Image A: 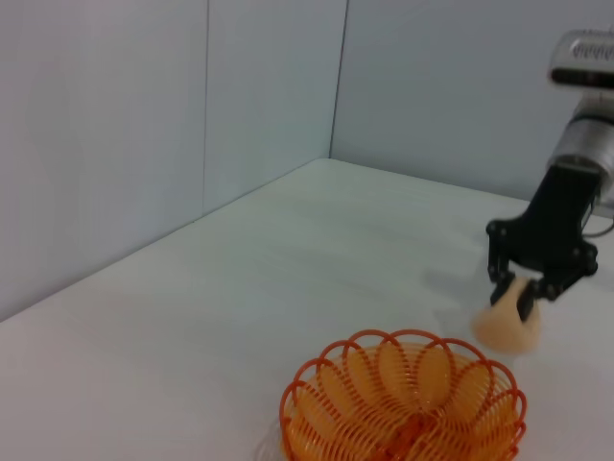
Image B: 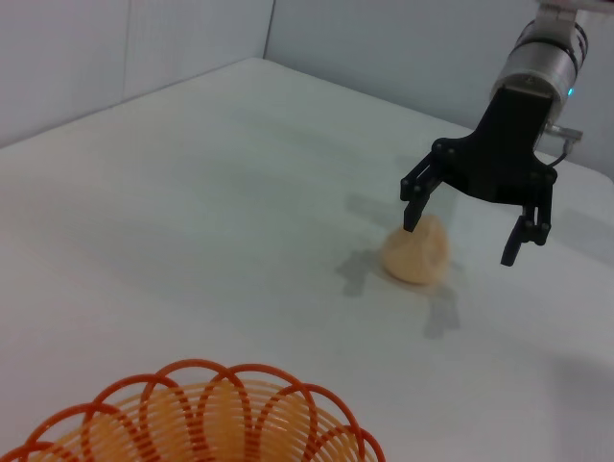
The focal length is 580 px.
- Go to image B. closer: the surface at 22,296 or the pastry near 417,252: The surface at 22,296.
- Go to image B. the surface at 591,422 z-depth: 36.4 centimetres.
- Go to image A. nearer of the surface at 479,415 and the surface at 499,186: The surface at 479,415.
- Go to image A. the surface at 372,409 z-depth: 37.4 centimetres.
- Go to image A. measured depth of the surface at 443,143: 85.1 centimetres.
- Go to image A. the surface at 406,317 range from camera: 50.5 centimetres.
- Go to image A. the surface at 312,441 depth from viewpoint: 34.3 centimetres.
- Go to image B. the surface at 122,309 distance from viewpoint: 34.6 centimetres.
